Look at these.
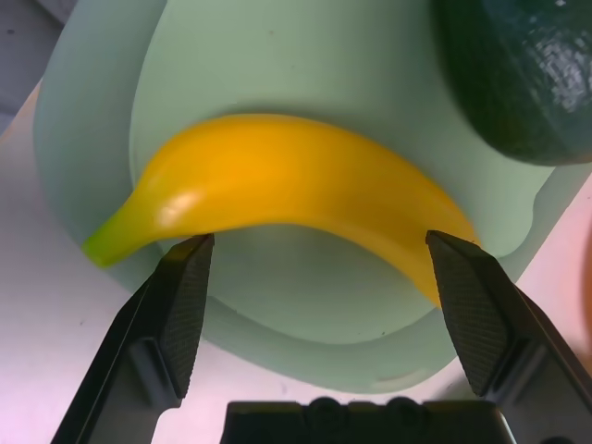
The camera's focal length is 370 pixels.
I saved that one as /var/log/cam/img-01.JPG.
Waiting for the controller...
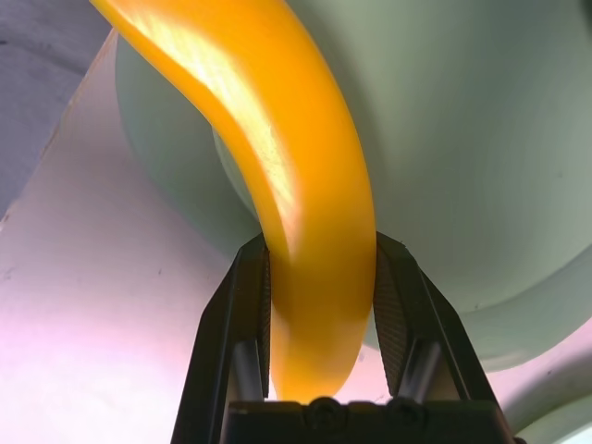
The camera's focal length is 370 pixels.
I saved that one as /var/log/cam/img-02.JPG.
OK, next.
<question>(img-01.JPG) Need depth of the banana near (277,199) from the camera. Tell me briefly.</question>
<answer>11.6 centimeters.</answer>
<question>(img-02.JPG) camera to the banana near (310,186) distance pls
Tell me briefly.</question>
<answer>Maybe 9.7 centimeters.</answer>
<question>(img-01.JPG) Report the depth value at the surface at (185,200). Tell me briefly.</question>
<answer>11.1 centimeters.</answer>
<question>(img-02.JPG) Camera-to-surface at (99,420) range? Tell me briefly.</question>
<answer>Roughly 14.9 centimeters from the viewpoint.</answer>
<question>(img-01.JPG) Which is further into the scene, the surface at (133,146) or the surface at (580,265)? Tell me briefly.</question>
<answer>The surface at (580,265).</answer>
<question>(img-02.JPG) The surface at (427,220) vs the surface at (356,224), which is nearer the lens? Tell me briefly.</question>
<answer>Closer: the surface at (356,224)</answer>
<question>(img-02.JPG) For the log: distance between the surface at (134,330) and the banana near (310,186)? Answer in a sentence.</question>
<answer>The distance is about 9.3 centimeters.</answer>
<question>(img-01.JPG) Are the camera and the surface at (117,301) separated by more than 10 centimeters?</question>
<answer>yes</answer>
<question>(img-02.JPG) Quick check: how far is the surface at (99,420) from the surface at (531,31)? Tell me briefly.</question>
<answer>21.5 centimeters</answer>
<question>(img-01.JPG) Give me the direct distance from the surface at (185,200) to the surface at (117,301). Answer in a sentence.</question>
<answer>That's roughly 5.4 centimeters.</answer>
